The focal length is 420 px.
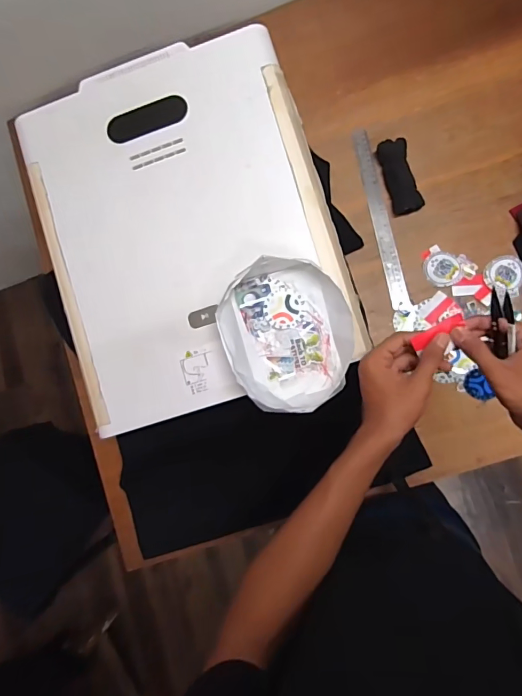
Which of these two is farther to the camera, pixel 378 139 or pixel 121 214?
pixel 378 139

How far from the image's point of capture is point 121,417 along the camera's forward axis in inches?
23.30

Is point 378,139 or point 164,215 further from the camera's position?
point 378,139

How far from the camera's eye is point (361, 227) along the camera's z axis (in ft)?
2.41

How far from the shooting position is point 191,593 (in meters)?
1.52

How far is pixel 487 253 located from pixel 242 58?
0.49 m

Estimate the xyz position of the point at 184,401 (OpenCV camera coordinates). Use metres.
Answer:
(-0.105, 0.074, 0.579)

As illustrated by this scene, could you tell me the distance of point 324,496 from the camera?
1.435ft

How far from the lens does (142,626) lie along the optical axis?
1468 mm

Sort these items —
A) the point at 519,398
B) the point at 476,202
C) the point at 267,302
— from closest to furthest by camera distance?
1. the point at 519,398
2. the point at 267,302
3. the point at 476,202

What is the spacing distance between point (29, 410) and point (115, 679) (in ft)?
3.23

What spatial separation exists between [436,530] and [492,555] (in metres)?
1.10

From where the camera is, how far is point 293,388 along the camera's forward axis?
0.56 metres

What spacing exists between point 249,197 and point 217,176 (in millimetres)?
56

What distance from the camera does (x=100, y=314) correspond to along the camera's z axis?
1.969 ft

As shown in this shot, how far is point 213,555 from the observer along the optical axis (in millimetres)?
1563

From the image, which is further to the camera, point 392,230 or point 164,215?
point 392,230

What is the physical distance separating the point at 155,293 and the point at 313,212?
0.815 feet

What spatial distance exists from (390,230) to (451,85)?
285mm

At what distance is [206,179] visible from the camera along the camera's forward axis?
0.60 meters

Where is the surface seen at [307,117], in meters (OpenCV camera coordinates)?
(0.082, -0.410, 0.743)

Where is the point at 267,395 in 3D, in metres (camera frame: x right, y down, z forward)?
(0.008, 0.060, 0.527)

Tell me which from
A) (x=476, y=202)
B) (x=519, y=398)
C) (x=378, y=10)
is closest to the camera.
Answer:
(x=519, y=398)
